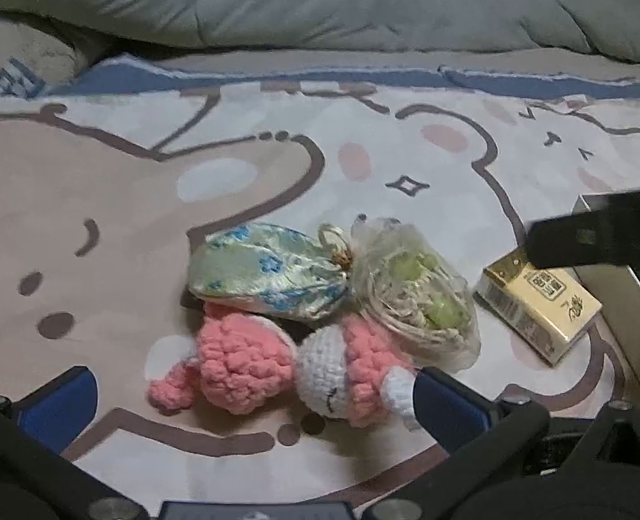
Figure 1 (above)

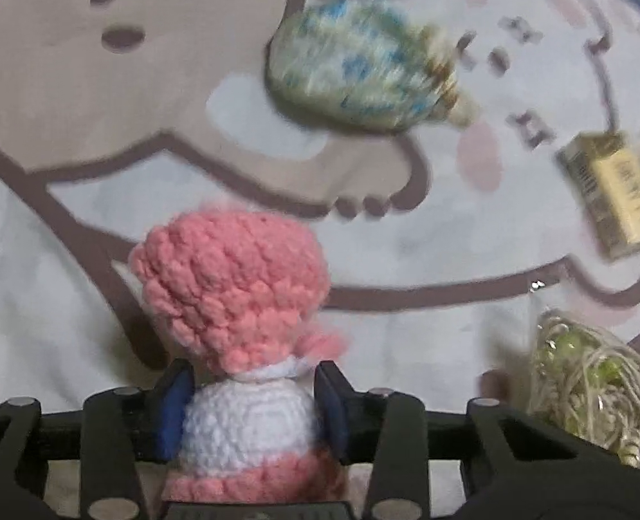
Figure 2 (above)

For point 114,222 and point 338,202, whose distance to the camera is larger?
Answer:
point 338,202
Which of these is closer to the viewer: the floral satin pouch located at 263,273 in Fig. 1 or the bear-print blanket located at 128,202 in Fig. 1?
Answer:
the floral satin pouch
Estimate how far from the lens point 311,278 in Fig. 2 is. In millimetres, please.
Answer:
132 mm
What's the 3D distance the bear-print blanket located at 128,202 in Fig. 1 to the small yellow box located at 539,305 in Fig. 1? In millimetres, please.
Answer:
302 mm
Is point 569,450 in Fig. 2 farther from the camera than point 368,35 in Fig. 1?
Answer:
no
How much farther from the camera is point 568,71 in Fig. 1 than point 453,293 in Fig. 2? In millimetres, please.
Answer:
435 mm
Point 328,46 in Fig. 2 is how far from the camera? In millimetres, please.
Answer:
224 mm
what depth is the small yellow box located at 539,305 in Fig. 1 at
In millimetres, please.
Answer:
275 mm
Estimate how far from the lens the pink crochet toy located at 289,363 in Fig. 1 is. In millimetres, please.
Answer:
225 mm
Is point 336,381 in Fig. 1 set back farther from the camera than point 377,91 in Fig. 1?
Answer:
no
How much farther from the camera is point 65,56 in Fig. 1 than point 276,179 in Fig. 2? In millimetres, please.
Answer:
280 mm
